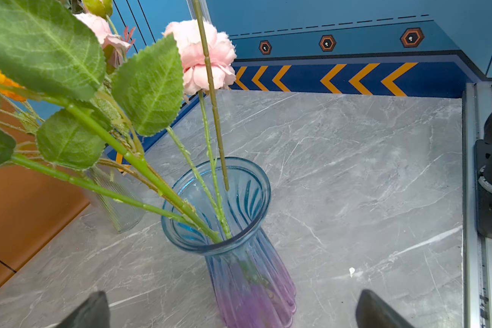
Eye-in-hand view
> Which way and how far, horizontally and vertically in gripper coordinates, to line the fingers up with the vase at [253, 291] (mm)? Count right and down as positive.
[+23, +146]
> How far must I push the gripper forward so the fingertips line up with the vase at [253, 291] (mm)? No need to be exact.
118
